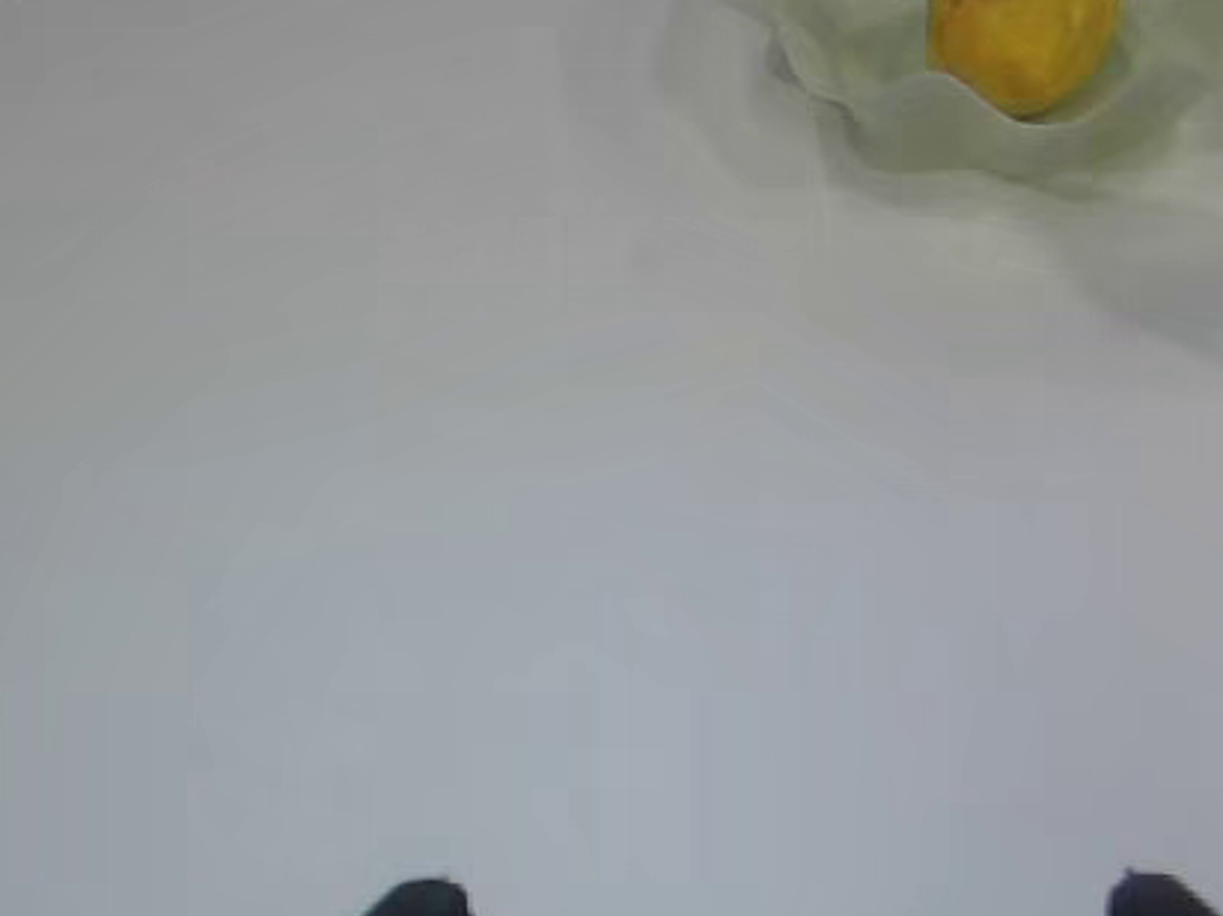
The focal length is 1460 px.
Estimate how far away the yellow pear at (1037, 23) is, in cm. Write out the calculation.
True size ≈ 6.5 cm
Edge pixels: (929, 23), (1117, 23)
Size in pixels = 1117 - 929 = 188 px
Depth = focal length · true size / size in pixels = 1460 · 6.5 / 188 = 50.5 cm
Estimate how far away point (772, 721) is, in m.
0.382
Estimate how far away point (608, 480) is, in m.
0.437
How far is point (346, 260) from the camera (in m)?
0.505
